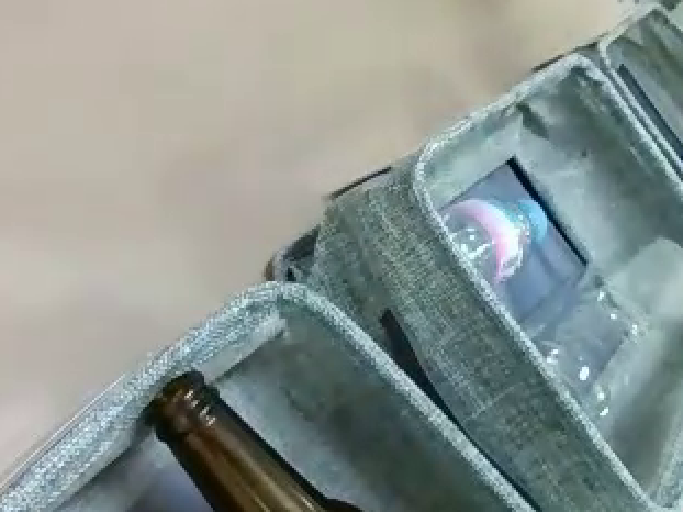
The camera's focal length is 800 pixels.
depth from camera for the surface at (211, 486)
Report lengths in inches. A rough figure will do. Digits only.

11

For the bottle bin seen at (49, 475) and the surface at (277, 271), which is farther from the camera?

surface at (277, 271)

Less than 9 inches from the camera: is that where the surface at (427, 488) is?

no

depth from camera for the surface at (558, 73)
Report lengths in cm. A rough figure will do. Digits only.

51

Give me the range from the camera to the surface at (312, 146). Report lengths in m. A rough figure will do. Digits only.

0.49

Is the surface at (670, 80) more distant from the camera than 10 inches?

yes

